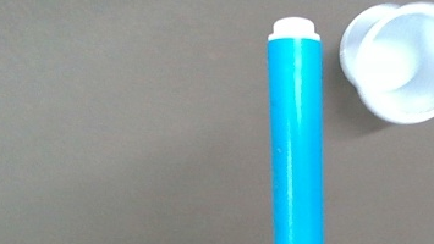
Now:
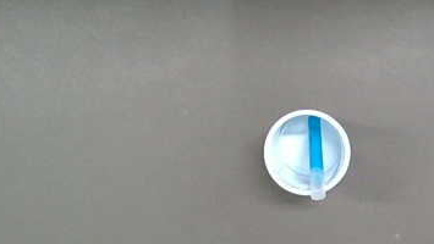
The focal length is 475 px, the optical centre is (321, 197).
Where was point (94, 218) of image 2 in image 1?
[146, 220]
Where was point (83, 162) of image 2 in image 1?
[107, 159]
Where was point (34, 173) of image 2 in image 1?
[51, 191]
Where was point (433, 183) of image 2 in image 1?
out of view
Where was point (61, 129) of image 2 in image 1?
[63, 127]
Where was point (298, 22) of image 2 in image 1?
out of view
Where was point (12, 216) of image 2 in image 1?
out of view
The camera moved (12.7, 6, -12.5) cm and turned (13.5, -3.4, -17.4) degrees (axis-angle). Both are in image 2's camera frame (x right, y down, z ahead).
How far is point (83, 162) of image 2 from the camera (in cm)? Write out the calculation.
Same point in image 1: (107, 159)
Lens distortion: small
Corrected for the turn = (107, 159) rotated by (-13.5, 3.4, 17.4) degrees = (145, 213)
Shift in x = 145 - 83 = 62 px
Pixels from centre = 145 - 321 = -176 px
Depth = (focal length * move right - pixels from centre * move ahead) / shift = (475 * 12.7 - (-176) * (-12.5)) / 62 = (6032.5 - 2200) / 62 = 3832.5 / 62 = 61.8 cm
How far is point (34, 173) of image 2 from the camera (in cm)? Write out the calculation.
Same point in image 1: (51, 191)
Lens distortion: small
Corrected for the turn = (51, 191) rotated by (-13.5, 3.4, 17.4) degrees = (83, 226)
Shift in y = 226 - 173 = 53 px
Pixels from centre = 226 - 197 = 29 px
Depth = (focal length * move down - pixels from centre * move ahead) / shift = (475 * 6 - 29 * (-12.5)) / 53 = (2850 - (-362.5)) / 53 = 3212.5 / 53 = 60.6 cm
